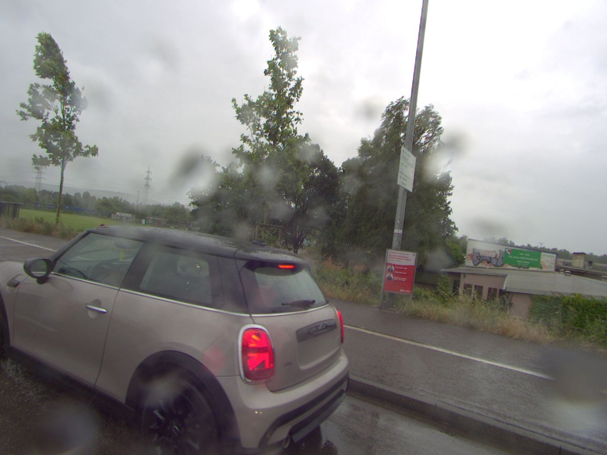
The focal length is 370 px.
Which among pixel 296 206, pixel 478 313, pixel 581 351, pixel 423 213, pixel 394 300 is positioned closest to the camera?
pixel 581 351

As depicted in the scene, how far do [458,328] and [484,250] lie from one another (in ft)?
163

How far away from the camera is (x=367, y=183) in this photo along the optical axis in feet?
113

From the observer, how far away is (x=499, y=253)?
51.1 metres

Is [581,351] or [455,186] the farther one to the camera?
[455,186]

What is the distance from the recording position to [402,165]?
7.71m

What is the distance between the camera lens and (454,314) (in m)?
7.65

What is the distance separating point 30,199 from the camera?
20259mm

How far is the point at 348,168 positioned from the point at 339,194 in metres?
2.96

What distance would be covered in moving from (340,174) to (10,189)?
1159 inches

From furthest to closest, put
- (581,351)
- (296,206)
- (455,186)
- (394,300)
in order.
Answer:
(455,186) > (296,206) > (394,300) > (581,351)

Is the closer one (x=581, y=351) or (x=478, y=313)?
(x=581, y=351)

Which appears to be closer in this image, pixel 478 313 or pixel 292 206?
pixel 478 313

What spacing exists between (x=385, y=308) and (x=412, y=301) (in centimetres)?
59

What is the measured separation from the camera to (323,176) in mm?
39486

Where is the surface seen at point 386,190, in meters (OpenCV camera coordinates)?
(8.10, -3.54, 37.49)

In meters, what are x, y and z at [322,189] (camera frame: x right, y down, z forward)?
(2.21, -4.37, 45.20)

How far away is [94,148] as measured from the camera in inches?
657

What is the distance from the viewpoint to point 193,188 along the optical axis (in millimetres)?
47076

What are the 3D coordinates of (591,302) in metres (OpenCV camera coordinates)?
(11.72, 2.95, 15.75)

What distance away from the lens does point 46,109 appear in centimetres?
1598

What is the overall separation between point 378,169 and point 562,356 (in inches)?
1116

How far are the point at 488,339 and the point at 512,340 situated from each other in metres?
0.54
